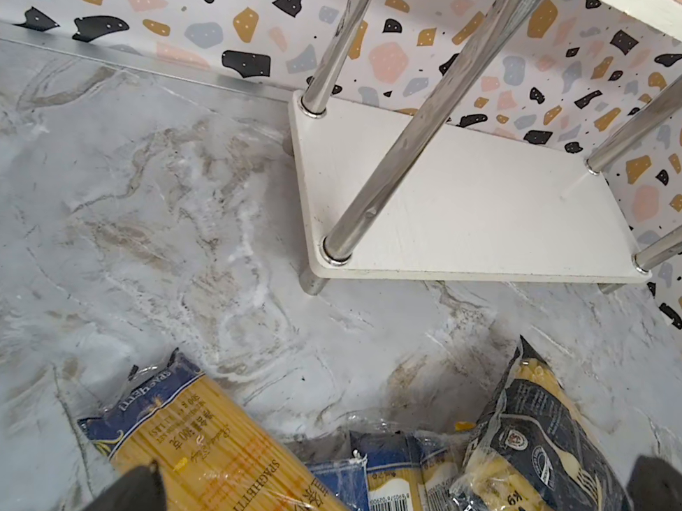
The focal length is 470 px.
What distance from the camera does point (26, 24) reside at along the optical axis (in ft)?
1.639

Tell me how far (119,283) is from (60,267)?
4.2 cm

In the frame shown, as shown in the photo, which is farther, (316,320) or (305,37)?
(305,37)

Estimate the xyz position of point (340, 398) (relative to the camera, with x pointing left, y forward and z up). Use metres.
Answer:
(-0.003, 0.429, -0.118)

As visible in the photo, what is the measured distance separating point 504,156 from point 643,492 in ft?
1.824

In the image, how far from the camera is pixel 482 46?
0.242 metres

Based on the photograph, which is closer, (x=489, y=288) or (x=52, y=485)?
(x=52, y=485)

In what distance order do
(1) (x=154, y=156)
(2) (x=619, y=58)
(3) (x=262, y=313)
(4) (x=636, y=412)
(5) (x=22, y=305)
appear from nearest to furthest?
(5) (x=22, y=305) → (3) (x=262, y=313) → (1) (x=154, y=156) → (4) (x=636, y=412) → (2) (x=619, y=58)

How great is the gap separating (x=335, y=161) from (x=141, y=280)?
0.196 meters

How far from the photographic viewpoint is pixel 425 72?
0.625 meters

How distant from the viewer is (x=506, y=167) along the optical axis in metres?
0.582

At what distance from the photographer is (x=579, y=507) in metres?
0.355

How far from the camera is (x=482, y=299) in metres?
0.549

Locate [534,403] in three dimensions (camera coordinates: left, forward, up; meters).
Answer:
(-0.174, 0.407, -0.122)

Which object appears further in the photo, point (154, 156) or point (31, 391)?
point (154, 156)

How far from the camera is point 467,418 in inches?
18.46

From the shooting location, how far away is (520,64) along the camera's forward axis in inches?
25.00

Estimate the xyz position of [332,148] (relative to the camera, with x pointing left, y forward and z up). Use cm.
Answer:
(0.5, 47.4, 10.1)

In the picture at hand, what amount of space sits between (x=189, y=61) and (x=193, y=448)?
407mm

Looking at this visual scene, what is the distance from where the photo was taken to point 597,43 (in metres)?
0.621

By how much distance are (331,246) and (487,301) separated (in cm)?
24.3

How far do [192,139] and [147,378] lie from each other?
0.227m

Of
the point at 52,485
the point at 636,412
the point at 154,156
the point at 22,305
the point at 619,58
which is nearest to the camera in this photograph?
the point at 52,485
